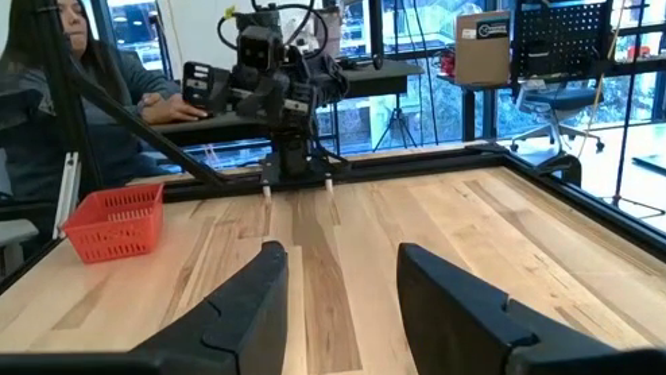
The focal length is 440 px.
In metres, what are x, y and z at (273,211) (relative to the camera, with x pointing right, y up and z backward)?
(-0.094, -0.036, -0.674)

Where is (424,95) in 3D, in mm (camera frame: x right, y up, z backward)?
(708, 724, -3466)

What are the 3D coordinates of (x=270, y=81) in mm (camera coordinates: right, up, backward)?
(-82, 137, -562)

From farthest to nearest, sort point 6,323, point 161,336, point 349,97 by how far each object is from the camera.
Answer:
1. point 349,97
2. point 6,323
3. point 161,336

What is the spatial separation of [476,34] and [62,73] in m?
2.09

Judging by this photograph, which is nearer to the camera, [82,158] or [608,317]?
[608,317]

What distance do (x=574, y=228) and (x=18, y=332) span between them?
62.7cm

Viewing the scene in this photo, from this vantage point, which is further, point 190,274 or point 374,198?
point 374,198

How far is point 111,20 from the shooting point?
3369 millimetres

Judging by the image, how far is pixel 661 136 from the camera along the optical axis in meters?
3.60

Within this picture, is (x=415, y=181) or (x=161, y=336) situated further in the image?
(x=415, y=181)

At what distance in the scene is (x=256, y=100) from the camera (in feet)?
1.80

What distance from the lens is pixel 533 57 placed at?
219.5 cm

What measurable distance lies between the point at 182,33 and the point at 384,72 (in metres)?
2.46

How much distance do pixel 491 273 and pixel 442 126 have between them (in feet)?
10.43

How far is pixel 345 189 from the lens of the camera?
74.0cm

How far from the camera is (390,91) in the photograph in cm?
113.9

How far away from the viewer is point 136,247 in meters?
0.56

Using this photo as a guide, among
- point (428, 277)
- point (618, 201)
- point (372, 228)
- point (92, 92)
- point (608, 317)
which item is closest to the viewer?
point (428, 277)

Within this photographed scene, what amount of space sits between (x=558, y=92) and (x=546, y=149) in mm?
456

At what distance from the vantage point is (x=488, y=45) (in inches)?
89.78

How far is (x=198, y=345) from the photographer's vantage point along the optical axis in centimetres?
5.7

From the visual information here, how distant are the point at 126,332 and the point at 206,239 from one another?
200 millimetres
